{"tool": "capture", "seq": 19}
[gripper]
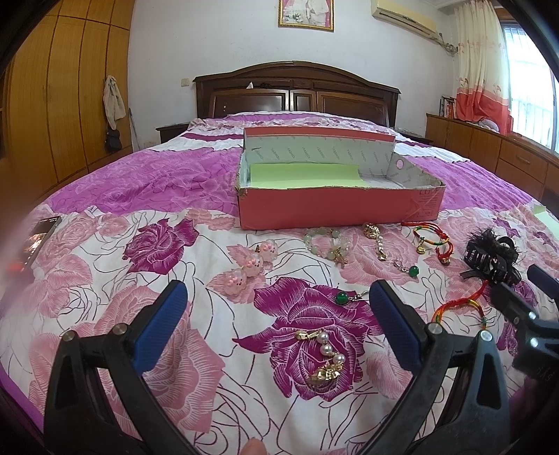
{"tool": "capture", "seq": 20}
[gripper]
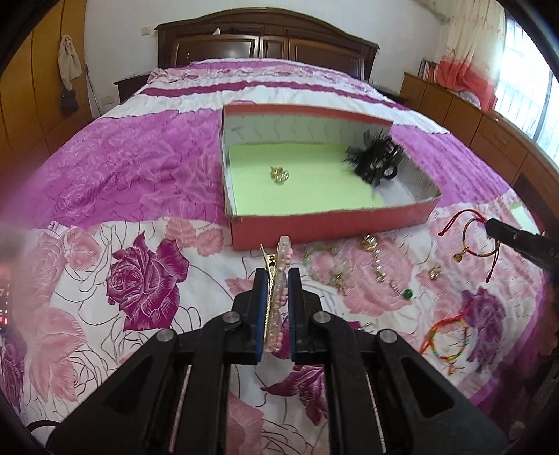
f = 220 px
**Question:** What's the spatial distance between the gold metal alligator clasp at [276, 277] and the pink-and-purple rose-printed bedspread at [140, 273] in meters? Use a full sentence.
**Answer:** The Euclidean distance from the gold metal alligator clasp at [276, 277] to the pink-and-purple rose-printed bedspread at [140, 273] measures 0.128 metres.

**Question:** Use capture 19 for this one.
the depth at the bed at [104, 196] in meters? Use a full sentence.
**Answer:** By my estimate, the bed at [104, 196] is 0.285 metres from the camera.

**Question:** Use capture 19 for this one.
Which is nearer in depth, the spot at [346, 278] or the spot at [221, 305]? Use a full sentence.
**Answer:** Comparing how far the spot at [346, 278] and the spot at [221, 305] are from the camera, the nearer is the spot at [221, 305].

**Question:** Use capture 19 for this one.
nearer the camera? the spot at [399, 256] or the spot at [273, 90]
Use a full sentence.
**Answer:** The spot at [399, 256] and the spot at [273, 90] differ in depth, and the closer of them is the spot at [399, 256].

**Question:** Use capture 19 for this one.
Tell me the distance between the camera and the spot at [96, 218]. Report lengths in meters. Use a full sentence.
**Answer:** The range from the camera to the spot at [96, 218] is 0.225 metres.

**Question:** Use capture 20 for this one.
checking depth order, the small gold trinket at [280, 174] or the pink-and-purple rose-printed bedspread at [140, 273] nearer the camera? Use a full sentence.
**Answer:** From the camera's viewpoint, the closer of the small gold trinket at [280, 174] and the pink-and-purple rose-printed bedspread at [140, 273] is the pink-and-purple rose-printed bedspread.

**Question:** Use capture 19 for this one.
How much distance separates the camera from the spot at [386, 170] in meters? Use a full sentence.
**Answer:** The estimated depth of the spot at [386, 170] from the camera is 0.361 metres.

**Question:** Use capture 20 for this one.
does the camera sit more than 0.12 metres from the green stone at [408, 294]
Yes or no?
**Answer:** yes

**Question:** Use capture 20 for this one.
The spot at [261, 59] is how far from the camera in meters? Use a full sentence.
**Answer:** The range from the camera to the spot at [261, 59] is 1.263 metres.

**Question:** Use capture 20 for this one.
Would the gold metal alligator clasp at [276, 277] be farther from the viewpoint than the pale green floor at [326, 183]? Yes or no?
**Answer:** no

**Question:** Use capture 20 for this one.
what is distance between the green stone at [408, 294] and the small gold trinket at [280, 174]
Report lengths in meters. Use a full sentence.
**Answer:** From the green stone at [408, 294] to the small gold trinket at [280, 174] it is 0.207 metres.

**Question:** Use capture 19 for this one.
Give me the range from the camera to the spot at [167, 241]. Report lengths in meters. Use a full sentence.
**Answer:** The spot at [167, 241] lies at roughly 0.193 metres from the camera.

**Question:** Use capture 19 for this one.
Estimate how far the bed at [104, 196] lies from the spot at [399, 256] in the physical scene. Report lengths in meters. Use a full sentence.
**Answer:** The distance from the spot at [399, 256] to the bed at [104, 196] is 0.438 metres.

